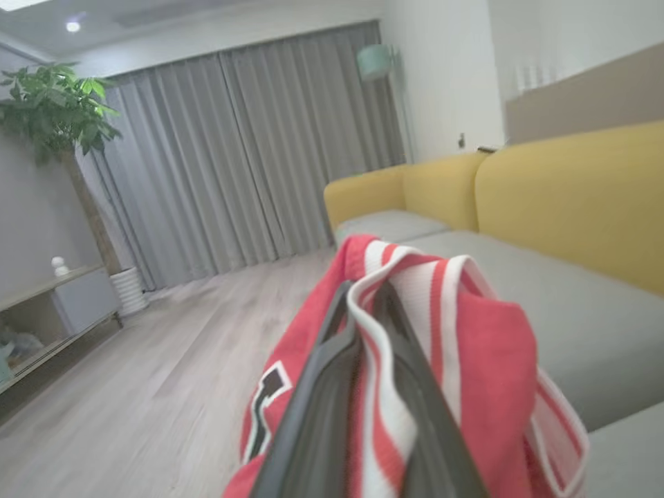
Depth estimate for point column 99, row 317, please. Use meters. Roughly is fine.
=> It's roughly 2.4 meters from the lens.
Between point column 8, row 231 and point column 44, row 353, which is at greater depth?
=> My answer is point column 8, row 231.
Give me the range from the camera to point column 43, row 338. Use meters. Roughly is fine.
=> That's 2.1 meters.
